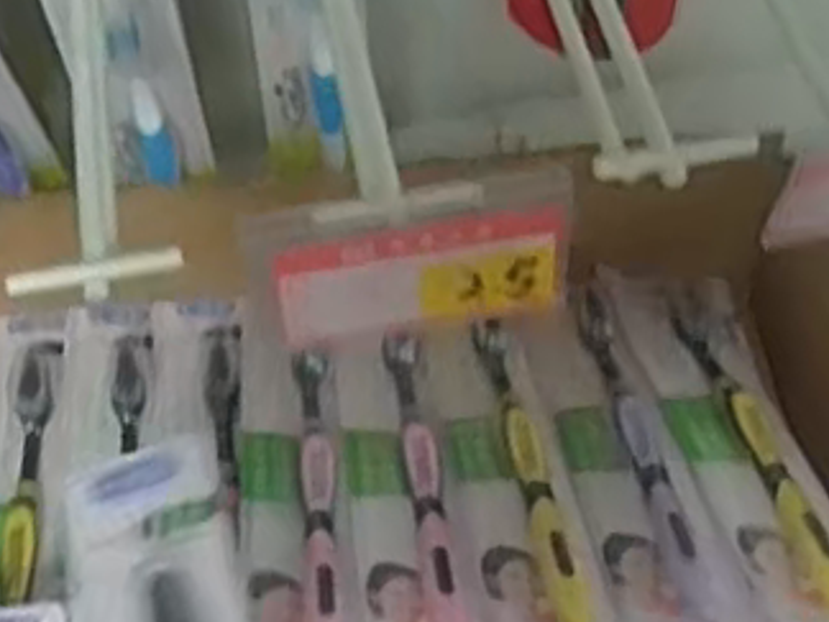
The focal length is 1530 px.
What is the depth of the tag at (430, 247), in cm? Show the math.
Endpoints: (250, 288), (570, 232)
Physical span ≈ 7.8 cm
Span in pixels = √((570 - 250)² + (288 - 232)²) = 325 px
Distance from the camera = focal length × physical span / span in pixels = 1530 × 7.8 / 325 = 36.7 cm
